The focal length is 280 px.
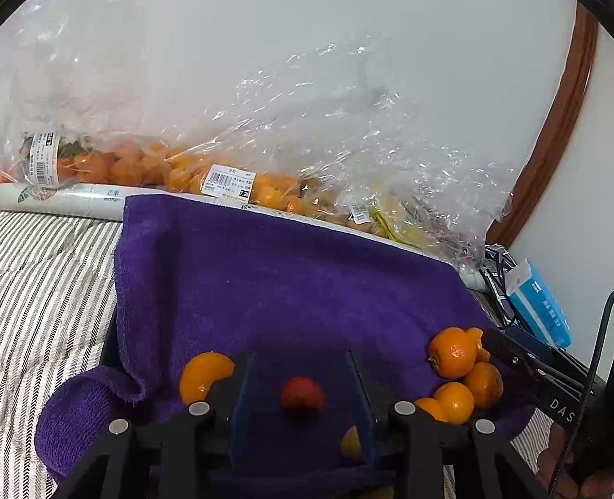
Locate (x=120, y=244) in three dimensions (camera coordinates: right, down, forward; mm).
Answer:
(-120, -7, 149)

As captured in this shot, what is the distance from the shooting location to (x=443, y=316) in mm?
272

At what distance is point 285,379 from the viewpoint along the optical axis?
15.5cm

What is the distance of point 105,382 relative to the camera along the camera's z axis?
0.08m

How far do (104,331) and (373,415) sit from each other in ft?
0.54

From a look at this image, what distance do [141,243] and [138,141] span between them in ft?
0.65

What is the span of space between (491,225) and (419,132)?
1.227 ft

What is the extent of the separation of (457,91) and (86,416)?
1.902ft

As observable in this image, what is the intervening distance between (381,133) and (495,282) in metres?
0.29

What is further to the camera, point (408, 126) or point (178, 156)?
point (408, 126)

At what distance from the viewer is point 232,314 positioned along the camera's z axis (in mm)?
182

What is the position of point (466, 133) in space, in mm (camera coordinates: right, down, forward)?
(299, -231, 429)

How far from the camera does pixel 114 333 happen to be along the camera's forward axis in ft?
0.35

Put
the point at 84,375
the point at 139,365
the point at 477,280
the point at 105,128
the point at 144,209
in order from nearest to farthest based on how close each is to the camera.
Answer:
the point at 84,375, the point at 139,365, the point at 144,209, the point at 105,128, the point at 477,280

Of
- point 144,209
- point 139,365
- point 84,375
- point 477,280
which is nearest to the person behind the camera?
point 84,375

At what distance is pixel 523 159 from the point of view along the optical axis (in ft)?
1.63

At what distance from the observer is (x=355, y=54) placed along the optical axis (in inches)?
9.73

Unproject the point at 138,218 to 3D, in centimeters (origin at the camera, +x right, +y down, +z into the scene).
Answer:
(-12.2, -2.6, 17.4)

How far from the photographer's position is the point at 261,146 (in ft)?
1.01

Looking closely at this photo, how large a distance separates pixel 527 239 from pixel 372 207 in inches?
20.69

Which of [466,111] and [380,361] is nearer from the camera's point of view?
[380,361]

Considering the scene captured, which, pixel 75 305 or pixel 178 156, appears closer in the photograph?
pixel 75 305

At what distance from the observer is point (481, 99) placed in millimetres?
388
